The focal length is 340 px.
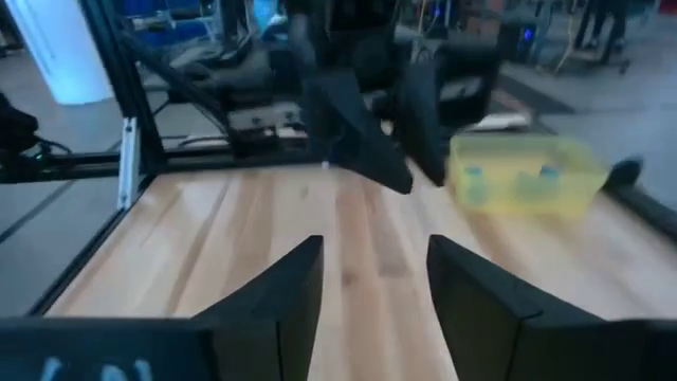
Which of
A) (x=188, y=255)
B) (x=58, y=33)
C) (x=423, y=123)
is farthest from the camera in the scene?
(x=58, y=33)

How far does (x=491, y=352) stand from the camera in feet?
0.228

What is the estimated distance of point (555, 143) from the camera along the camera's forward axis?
0.549 meters

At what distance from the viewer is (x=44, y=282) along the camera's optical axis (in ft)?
1.342

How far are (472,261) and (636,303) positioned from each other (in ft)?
1.288

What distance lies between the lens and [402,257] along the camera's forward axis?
425mm

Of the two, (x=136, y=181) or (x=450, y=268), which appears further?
(x=136, y=181)

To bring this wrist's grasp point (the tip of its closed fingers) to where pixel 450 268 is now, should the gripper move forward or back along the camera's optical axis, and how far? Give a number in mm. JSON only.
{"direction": "back", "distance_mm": 22}

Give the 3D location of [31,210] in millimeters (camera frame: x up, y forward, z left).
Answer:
(-26, 546, 495)

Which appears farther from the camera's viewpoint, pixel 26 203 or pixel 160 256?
pixel 26 203

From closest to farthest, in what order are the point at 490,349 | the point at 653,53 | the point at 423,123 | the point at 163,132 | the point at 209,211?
the point at 490,349
the point at 423,123
the point at 209,211
the point at 163,132
the point at 653,53

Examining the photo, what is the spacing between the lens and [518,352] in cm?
6.0

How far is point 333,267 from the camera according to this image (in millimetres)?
415

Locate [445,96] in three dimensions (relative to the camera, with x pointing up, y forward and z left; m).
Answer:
(0.064, 0.230, -0.068)

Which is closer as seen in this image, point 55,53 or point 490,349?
point 490,349

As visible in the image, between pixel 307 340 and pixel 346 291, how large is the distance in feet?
0.996

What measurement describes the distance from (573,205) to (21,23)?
287.0 centimetres

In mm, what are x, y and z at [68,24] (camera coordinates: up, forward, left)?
(1046, 2134, 1706)

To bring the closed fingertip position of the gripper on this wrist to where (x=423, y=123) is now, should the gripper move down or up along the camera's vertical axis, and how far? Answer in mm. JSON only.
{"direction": "up", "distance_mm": 56}

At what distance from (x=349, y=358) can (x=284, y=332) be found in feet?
0.910

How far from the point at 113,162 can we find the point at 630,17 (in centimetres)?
493.5

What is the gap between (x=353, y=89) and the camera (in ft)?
0.616

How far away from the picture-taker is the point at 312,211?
20.34 inches

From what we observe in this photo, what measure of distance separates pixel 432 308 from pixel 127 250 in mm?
392

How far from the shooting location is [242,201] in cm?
54.7

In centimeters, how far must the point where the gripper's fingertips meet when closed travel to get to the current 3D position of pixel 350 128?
9.6

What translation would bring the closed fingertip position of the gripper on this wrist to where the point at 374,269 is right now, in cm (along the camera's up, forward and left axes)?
(-7.1, 30.0, -2.7)
